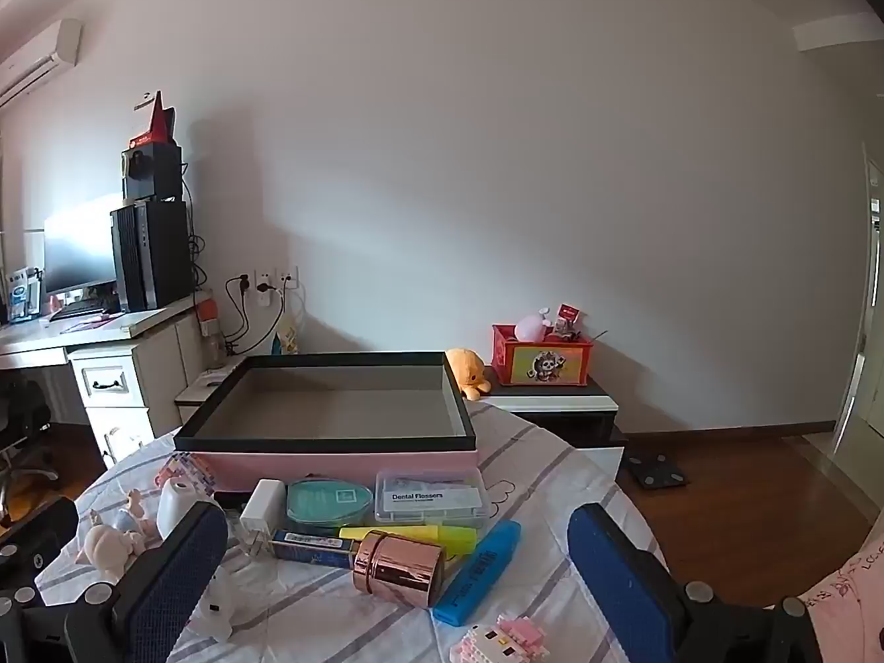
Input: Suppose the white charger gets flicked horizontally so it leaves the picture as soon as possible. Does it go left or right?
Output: left
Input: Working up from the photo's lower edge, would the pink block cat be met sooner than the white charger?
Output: yes
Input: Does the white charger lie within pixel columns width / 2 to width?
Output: no
